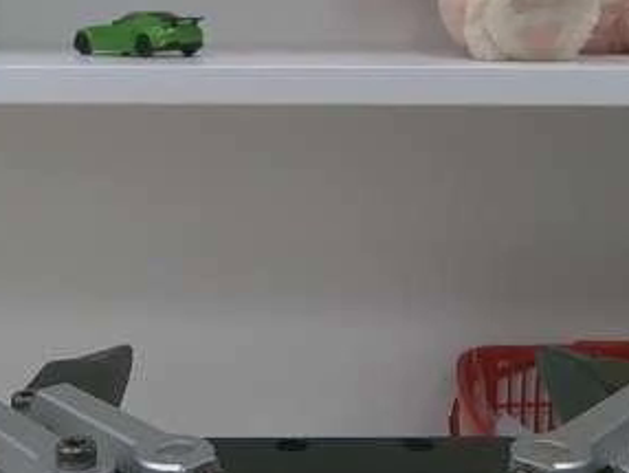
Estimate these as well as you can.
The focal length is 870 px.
The 3D distance between the green toy car at (139, 34) and point (183, 304) comes to 27.6 centimetres.
Taking depth into account, point (225, 331) and point (256, 240) are 7.8 centimetres apart.
The segment joining point (506, 170) and point (517, 291) has a length of 9.6 centimetres.
The estimated depth of the green toy car at (139, 34) from the camera is 46.2 centimetres.
The depth of point (506, 170) is 65.6 centimetres.
The image puts point (183, 304) at a depth of 68.4 centimetres.
Point (256, 240) sits 67.1 centimetres from the camera.
